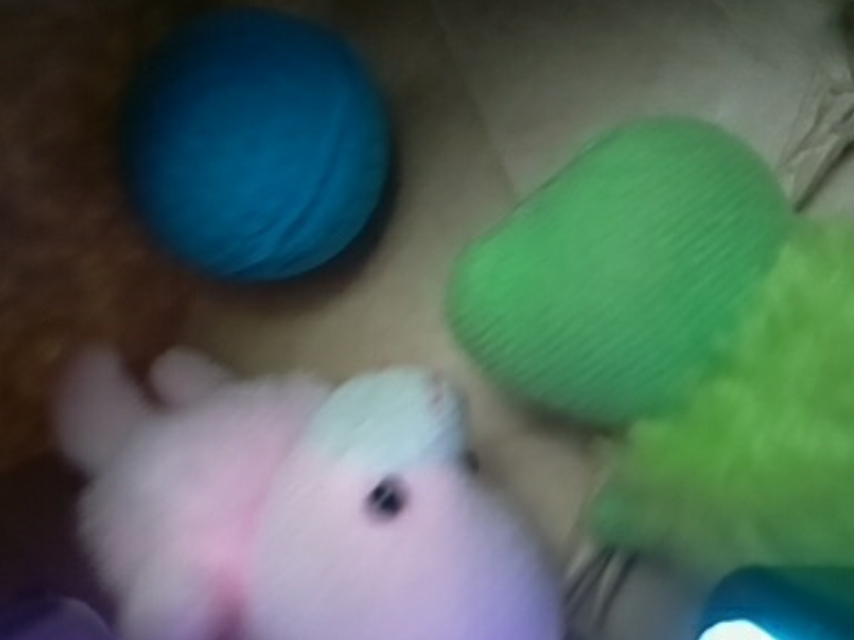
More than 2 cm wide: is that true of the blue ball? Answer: yes
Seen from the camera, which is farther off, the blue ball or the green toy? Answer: the blue ball
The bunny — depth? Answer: 7.6 cm
